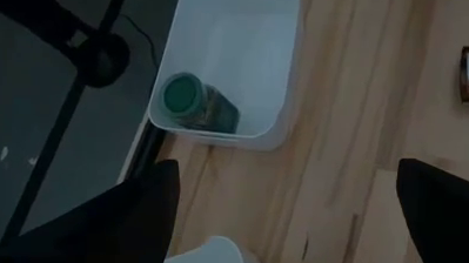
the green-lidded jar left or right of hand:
left
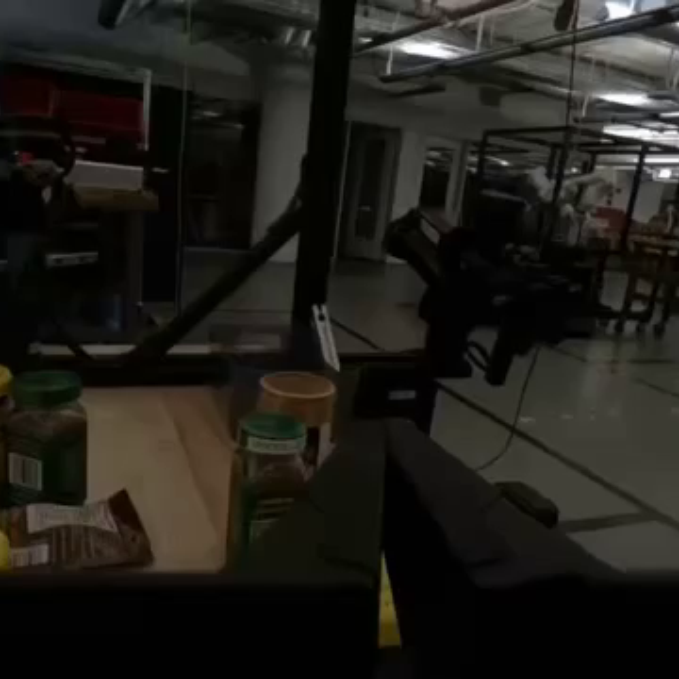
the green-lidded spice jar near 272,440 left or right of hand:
left
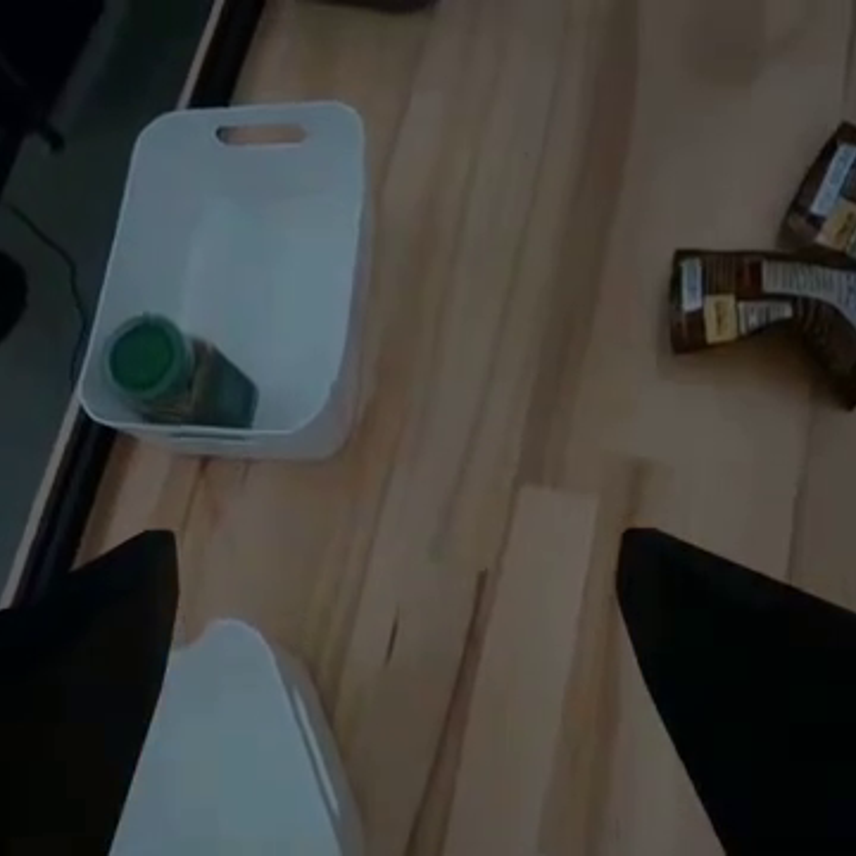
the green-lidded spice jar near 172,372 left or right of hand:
left
